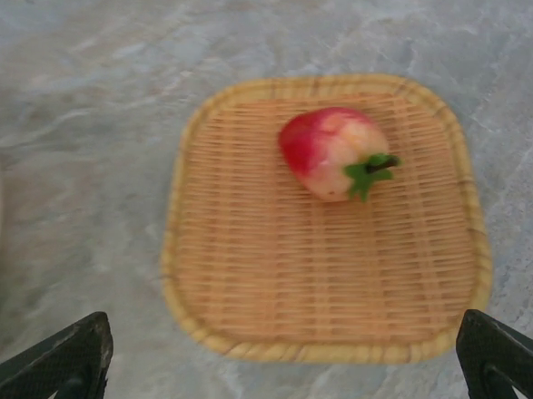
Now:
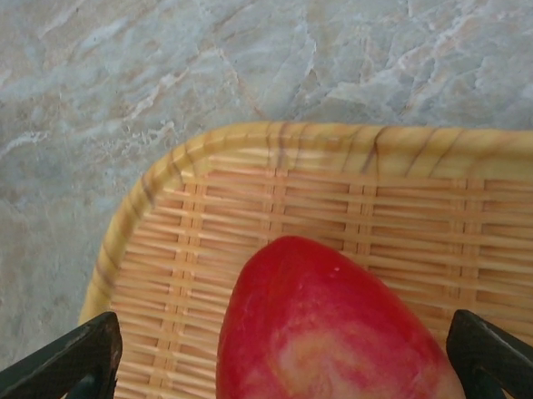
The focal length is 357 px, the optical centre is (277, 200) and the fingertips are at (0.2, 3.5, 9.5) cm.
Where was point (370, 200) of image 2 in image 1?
[316, 107]
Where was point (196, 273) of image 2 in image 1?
[234, 152]
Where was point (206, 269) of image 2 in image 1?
[239, 150]
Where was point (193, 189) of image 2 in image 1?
[227, 113]
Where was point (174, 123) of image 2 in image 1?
[196, 95]
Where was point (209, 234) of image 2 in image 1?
[238, 134]
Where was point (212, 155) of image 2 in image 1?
[238, 96]
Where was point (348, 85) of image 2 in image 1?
[292, 71]
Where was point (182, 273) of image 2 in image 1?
[226, 153]
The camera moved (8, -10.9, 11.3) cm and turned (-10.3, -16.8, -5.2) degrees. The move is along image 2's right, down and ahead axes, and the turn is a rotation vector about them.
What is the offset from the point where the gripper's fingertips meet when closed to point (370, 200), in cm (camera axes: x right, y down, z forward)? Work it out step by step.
In image 1: (316, 107)
Lens distortion: small
With the camera's turn undone = (316, 107) rotated by (10.3, 16.8, 5.2) degrees = (449, 32)
Disparity in y = 32 - 200 = -168 px
Pixels from centre = 32 - 200 = -168 px
Depth = (focal length * move down - pixels from centre * move ahead) / disparity = (357 * (-10.9) - (-168) * 11.3) / (-168) = (-3891.3 - (-1898.4)) / (-168) = -1992.9 / (-168) = 11.9 cm
Right of the camera = (x - centre x) * depth / focal length = (370 - 277) * 11.9 / 357 = 3.1 cm
Down from the camera = (y - centre y) * depth / focal length = (200 - 200) * 11.9 / 357 = 0.0 cm
From the fingertips = (right, down, depth) - fingertips = (3.1, 0.0, 11.9) - (0.2, 3.5, 9.5) = (2.9, -3.5, 2.4) cm
Is that point where the fingertips would close? no
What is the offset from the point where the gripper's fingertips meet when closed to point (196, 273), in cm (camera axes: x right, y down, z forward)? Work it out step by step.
In image 1: (234, 152)
Lens distortion: small
With the camera's turn undone = (234, 152) rotated by (10.3, 16.8, 5.2) degrees = (348, 84)
Disparity in y = 84 - 273 = -189 px
Pixels from centre = 84 - 200 = -116 px
Depth = (focal length * move down - pixels from centre * move ahead) / disparity = (357 * (-10.9) - (-116) * 11.3) / (-189) = (-3891.3 - (-1310.8)) / (-189) = -2580.5 / (-189) = 13.7 cm
Right of the camera = (x - centre x) * depth / focal length = (196 - 277) * 13.7 / 357 = -3.1 cm
Down from the camera = (y - centre y) * depth / focal length = (273 - 200) * 13.7 / 357 = 2.8 cm
From the fingertips = (right, down, depth) - fingertips = (-3.1, 2.8, 13.7) - (0.2, 3.5, 9.5) = (-3.3, -0.7, 4.2) cm
Is that point where the fingertips would close? no
